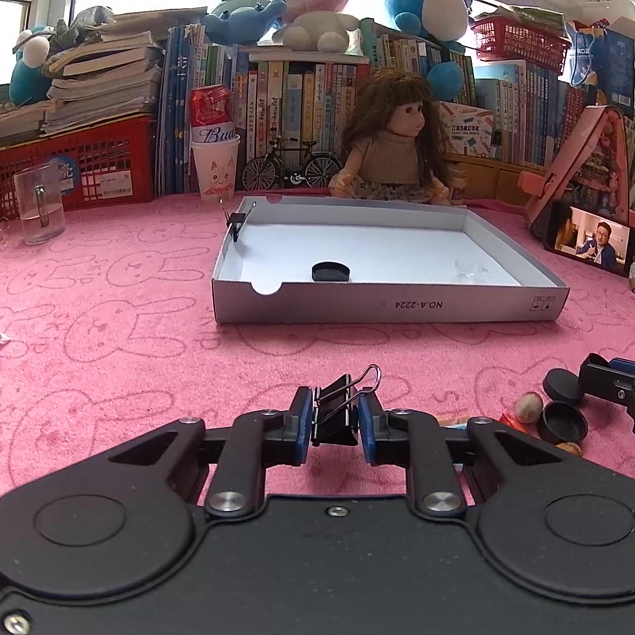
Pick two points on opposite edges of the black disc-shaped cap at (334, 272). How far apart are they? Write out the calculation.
Physical span ~ 3.5 cm
Edge pixels: (311, 272), (349, 272)
Span in the image = 349 - 311 = 38 px
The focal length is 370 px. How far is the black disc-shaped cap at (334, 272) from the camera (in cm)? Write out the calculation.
Depth = focal length * physical span / span in the image = 370 * 3.5 / 38 = 34.1 cm
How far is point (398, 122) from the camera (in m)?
0.493
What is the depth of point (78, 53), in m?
0.368
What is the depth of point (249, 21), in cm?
48.0
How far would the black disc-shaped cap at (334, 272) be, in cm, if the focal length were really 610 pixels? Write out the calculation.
Depth = focal length * physical span / span in the image = 610 * 3.5 / 38 = 56.2 cm
